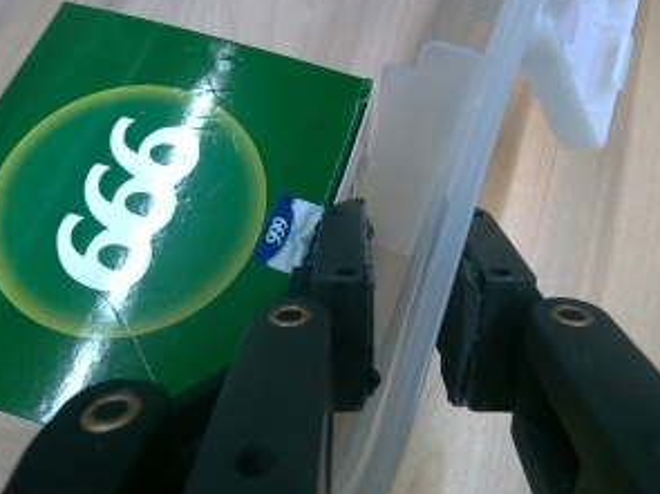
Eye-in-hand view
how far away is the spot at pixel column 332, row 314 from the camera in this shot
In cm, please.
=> 7.5
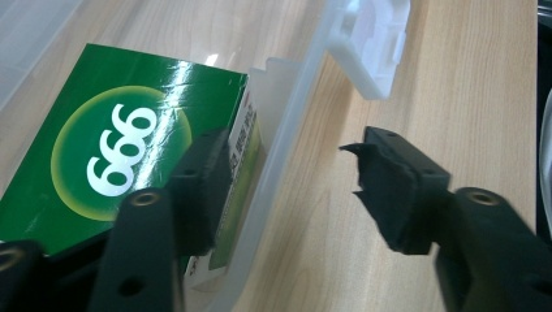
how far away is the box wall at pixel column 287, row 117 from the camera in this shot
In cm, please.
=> 19.6
